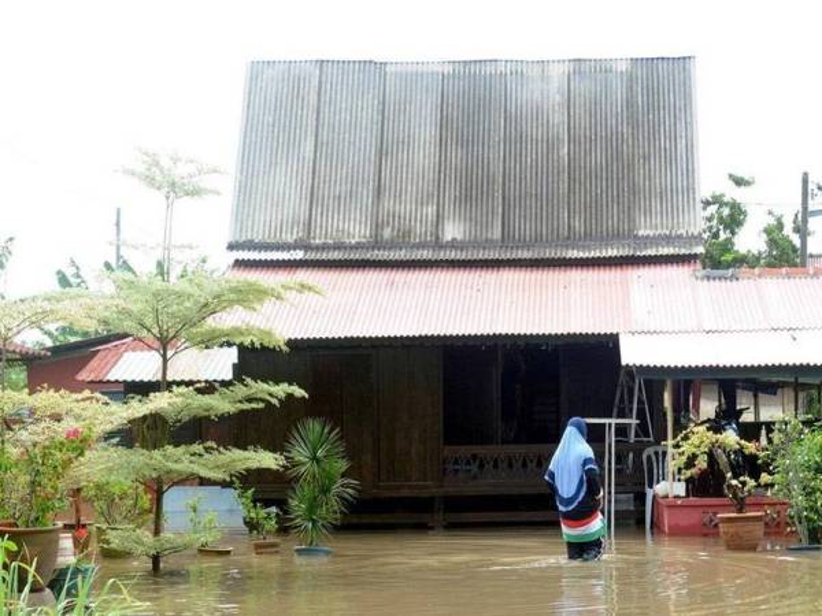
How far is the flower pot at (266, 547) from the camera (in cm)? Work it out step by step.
Edge pixels: (252, 547), (280, 545)
Real span ≈ 31.6 cm
Span in the image = √((280 − 252)² + (547 − 545)²) = 28 px
Focal length ≈ 1290 px
Depth = focal length × real span ÷ span in the image = 1290 × 31.6 ÷ 28 = 1455.9 cm
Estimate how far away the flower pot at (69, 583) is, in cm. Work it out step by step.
Edge pixels: (84, 563), (55, 597)
Real span ≈ 31.8 cm
Span in the image = √((84 − 55)² + (597 − 563)²) = 45 px
Depth = focal length × real span ÷ span in the image = 1290 × 31.8 ÷ 45 = 911.6 cm
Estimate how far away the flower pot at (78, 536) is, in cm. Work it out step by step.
Edge pixels: (80, 522), (80, 555)
Real span ≈ 30.5 cm
Span in the image = 555 − 522 = 33 px
Depth = focal length × real span ÷ span in the image = 1290 × 30.5 ÷ 33 = 1192.3 cm
